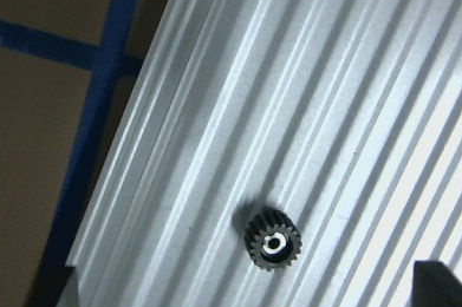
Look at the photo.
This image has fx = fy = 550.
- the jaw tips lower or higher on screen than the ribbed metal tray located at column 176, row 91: lower
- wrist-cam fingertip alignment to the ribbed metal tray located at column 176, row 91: 2.1 cm left and 4.6 cm up
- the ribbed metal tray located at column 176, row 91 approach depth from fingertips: 5.8 cm
